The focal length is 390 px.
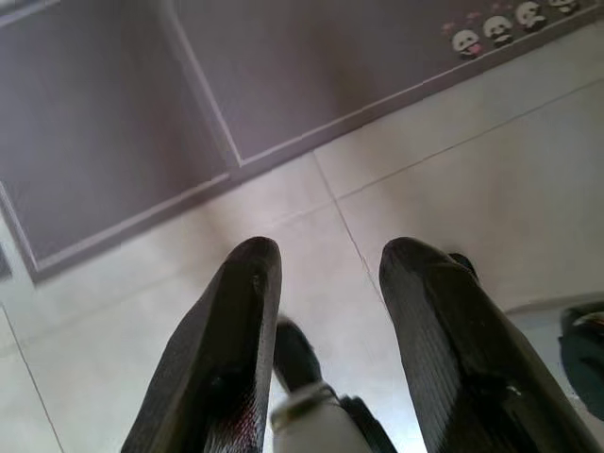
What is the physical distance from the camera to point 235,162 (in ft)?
2.104

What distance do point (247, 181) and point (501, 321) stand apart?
601 mm

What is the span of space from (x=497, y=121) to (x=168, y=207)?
59.3cm

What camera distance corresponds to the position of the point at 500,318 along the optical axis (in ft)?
0.209

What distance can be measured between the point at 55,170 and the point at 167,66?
0.254 metres

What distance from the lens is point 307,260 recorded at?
0.646 meters

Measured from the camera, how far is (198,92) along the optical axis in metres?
0.636

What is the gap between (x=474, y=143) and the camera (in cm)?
66.9

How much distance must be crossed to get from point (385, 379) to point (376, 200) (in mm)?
304

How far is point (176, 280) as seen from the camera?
0.634 meters

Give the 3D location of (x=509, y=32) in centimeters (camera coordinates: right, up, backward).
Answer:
(36.0, 33.7, -66.9)

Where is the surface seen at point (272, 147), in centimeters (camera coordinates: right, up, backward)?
(-5.6, 12.8, -64.5)

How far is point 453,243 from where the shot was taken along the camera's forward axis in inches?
26.02

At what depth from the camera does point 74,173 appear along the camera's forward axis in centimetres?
63.0

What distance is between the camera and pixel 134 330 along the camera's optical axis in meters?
0.629

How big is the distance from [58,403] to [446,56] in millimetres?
877

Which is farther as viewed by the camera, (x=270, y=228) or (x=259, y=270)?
(x=270, y=228)

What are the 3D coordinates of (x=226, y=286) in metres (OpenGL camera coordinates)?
(-0.014, -0.011, -0.069)

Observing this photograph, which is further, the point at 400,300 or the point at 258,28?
the point at 258,28

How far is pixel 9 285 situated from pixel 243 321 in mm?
740
